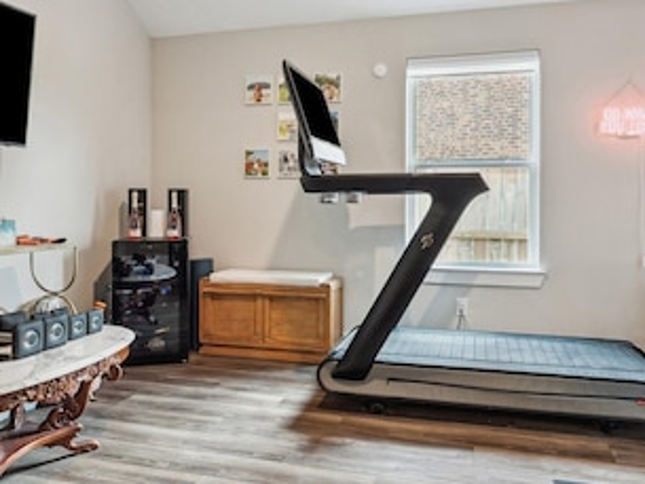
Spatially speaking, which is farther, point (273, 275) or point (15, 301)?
point (273, 275)

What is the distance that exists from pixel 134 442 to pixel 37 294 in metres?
1.48

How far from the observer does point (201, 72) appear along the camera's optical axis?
4.23m

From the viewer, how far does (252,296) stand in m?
3.81

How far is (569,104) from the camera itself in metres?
3.46

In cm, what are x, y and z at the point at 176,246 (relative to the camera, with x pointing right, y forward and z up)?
(-105, 368, -1)

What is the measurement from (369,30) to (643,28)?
196 centimetres

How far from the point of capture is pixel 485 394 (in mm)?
2681

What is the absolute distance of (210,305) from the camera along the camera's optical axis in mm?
3904

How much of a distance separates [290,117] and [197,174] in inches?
38.1

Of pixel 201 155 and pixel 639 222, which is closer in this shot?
pixel 639 222

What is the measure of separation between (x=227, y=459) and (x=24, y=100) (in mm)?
2245

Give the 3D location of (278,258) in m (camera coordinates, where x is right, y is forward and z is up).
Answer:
(-0.36, 4.17, -0.12)

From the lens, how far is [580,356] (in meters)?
2.91

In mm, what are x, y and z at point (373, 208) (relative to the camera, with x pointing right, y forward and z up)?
(407, 3901, 286)

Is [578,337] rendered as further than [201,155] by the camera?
No

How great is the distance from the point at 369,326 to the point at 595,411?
1.20m

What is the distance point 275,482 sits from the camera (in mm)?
2139

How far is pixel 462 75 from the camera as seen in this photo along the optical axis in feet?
12.1

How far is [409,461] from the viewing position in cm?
231

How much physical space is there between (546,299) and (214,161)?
2.85 meters
